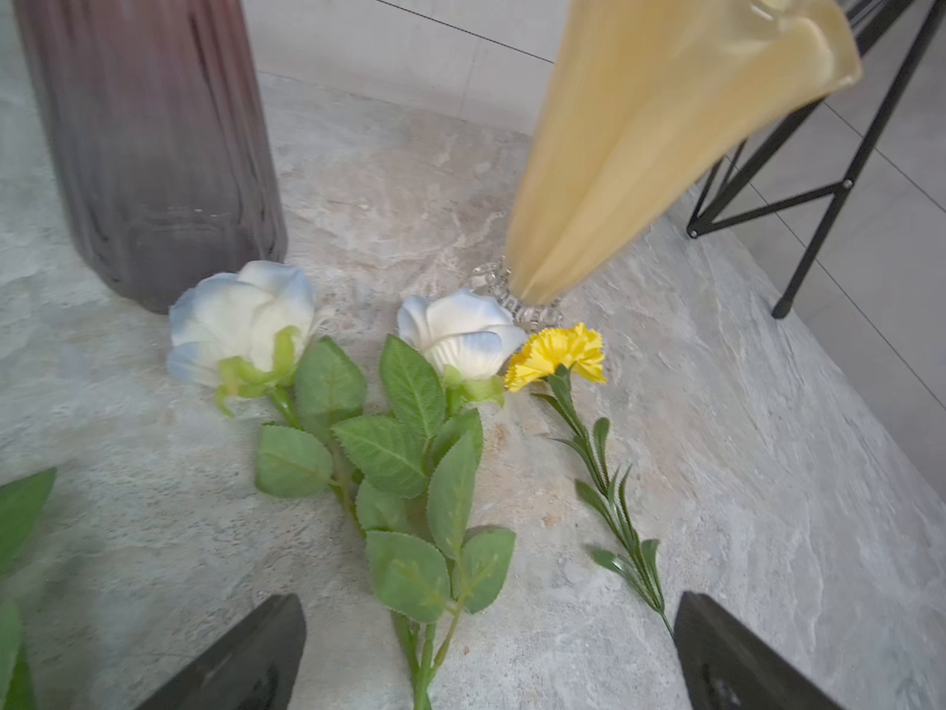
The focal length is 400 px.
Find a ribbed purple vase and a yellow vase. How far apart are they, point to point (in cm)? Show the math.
Ribbed purple vase: pixel (140, 68), depth ≈ 15.2 cm
Yellow vase: pixel (673, 76), depth ≈ 16.5 cm
Gap in the image plane ≈ 20.7 cm
Depth gap = 16.5 - 15.2 = 1.3 cm
Distance = √(gap in the image plane² + depth gap²) = √(20.7² + 1.3²) = 20.7 cm
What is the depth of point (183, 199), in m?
0.188
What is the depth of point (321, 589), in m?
0.194
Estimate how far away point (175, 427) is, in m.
0.205
